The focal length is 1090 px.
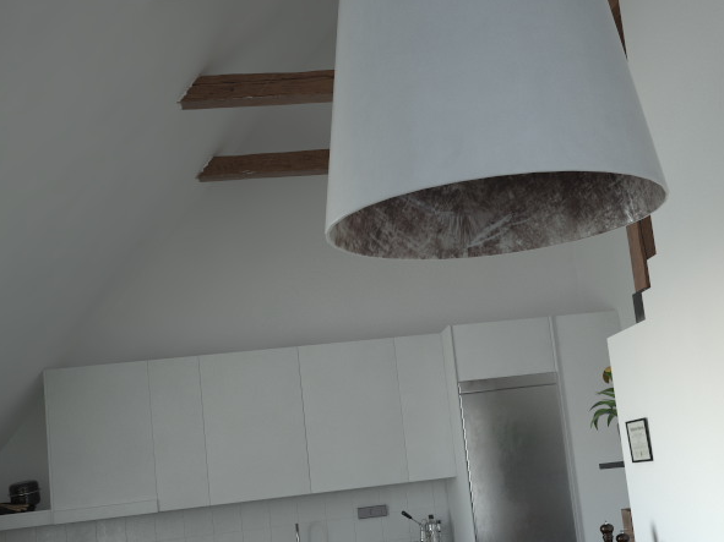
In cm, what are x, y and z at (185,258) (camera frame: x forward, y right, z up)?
(729, -115, 8)

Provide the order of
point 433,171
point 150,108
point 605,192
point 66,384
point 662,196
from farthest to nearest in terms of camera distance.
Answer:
point 66,384 > point 150,108 > point 605,192 > point 662,196 > point 433,171

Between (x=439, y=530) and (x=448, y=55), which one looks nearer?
(x=448, y=55)

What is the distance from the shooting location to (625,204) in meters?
2.34

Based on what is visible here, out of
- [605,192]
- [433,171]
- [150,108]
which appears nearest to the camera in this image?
[433,171]

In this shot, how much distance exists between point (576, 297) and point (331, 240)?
5.44 meters

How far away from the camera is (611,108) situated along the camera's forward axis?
1974 mm

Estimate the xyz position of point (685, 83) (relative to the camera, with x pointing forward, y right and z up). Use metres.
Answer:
(3.81, 1.15, 0.67)

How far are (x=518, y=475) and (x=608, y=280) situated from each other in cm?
139

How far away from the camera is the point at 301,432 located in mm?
6655

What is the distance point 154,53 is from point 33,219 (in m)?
0.91

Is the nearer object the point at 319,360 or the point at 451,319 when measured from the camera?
the point at 319,360

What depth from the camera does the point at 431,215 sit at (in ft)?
8.27

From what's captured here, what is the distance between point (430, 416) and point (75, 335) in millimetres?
2225

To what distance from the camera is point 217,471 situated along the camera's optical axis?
657 centimetres

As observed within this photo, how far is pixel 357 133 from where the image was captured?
6.71 ft

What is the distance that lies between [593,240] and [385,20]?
5222mm

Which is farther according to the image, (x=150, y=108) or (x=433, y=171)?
(x=150, y=108)

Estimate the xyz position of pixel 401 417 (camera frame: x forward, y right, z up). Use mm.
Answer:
(6719, 244, -912)

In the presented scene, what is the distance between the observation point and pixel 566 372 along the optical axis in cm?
657

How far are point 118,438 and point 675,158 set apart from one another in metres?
3.95

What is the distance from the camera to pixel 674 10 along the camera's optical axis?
3857 mm

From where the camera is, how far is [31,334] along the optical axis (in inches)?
235
